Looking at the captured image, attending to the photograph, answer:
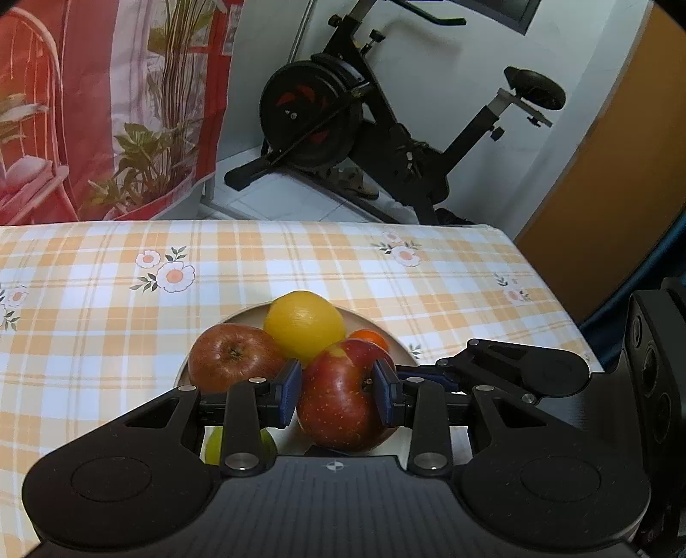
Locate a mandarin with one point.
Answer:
(369,337)

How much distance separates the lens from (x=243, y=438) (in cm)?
7.1

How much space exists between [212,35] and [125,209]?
0.461 metres

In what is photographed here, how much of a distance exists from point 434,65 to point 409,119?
0.270 meters

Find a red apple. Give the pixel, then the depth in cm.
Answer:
(343, 408), 13.9 cm

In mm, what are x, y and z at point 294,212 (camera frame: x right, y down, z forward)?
(-157, -303, 1210)

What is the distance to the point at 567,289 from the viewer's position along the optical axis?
70.1cm

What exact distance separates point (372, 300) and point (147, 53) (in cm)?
62.4

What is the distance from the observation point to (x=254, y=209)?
45.54 inches

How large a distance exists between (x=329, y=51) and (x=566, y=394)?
1.243m

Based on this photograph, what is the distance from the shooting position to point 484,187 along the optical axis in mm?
1212

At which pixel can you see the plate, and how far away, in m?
(401,349), 0.264 m

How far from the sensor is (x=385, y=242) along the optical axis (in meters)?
0.404

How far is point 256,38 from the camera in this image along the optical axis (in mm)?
959

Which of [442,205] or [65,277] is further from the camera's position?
[442,205]

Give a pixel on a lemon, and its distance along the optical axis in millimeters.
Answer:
[305,324], 222 millimeters

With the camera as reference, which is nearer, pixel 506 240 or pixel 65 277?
pixel 65 277

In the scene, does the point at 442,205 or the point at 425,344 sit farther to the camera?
the point at 442,205

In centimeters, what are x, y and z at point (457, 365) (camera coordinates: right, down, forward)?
(7.4, 4.4, 18.0)

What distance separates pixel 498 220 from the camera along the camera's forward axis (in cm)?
126.2

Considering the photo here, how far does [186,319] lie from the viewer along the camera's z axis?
0.829ft
